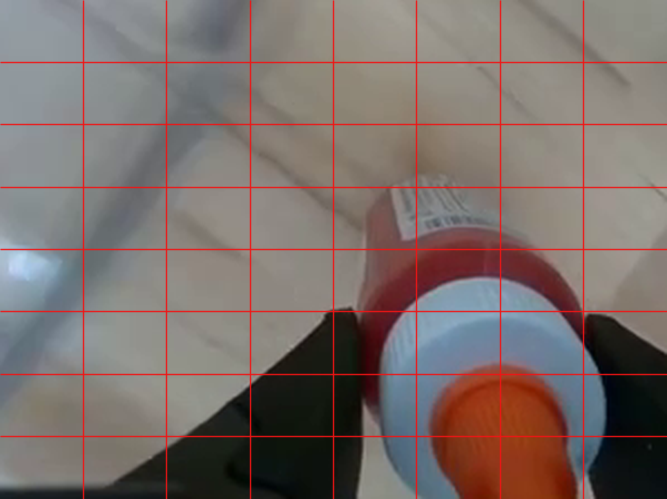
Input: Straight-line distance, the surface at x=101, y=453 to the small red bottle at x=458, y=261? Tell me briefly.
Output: Roughly 148 mm in a straight line.
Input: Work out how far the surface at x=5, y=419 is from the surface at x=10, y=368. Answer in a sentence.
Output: It comes to 15 mm.
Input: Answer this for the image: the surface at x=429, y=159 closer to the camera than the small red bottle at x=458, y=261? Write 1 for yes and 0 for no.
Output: 0
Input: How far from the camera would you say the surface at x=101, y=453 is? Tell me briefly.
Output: Estimated at 209 mm.
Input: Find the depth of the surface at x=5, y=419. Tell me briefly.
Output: Maybe 209 mm.
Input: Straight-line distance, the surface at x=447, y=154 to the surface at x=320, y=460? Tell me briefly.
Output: Around 130 mm, point to point.
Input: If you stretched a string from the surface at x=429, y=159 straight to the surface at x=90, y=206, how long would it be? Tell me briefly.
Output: Around 89 mm, point to point.
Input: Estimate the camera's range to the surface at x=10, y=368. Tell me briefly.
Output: About 206 mm from the camera.
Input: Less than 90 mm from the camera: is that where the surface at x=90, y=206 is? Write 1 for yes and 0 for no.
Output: 0
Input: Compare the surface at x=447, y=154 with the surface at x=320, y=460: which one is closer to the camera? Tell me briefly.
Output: The surface at x=320, y=460, I think.
